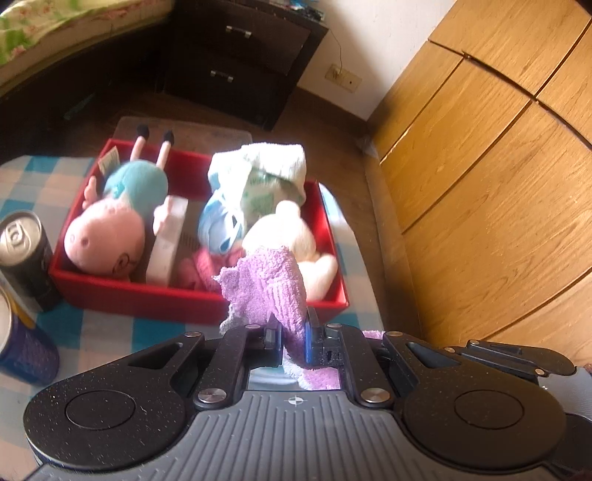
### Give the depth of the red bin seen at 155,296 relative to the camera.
The camera is separated from the red bin seen at 155,296 by 0.202 m.

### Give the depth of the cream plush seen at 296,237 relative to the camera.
The camera is separated from the cream plush seen at 296,237 by 0.270 m.

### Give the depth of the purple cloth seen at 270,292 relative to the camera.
The camera is separated from the purple cloth seen at 270,292 by 0.129 m.

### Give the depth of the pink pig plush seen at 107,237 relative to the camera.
The camera is separated from the pink pig plush seen at 107,237 by 0.181 m.

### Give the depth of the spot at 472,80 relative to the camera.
The camera is separated from the spot at 472,80 by 0.613 m.

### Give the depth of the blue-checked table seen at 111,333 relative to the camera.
The camera is separated from the blue-checked table seen at 111,333 by 0.216 m.

